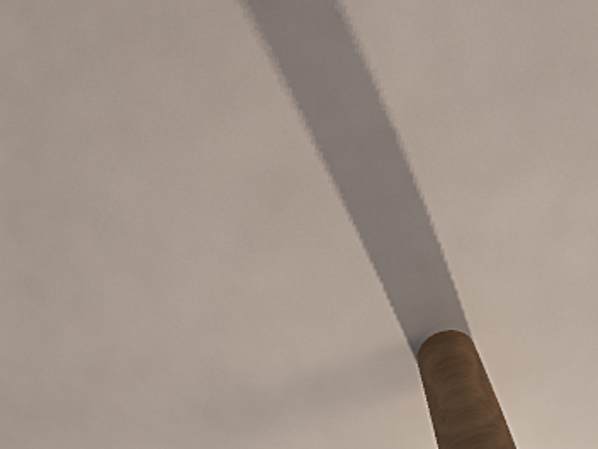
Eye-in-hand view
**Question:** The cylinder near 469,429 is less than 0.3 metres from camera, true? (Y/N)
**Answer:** Y

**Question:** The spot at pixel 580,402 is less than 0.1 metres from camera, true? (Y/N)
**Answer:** N

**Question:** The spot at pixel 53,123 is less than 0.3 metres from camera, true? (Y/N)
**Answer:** Y

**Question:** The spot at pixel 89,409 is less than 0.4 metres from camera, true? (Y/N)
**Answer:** Y

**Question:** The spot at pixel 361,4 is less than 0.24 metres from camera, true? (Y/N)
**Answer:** Y

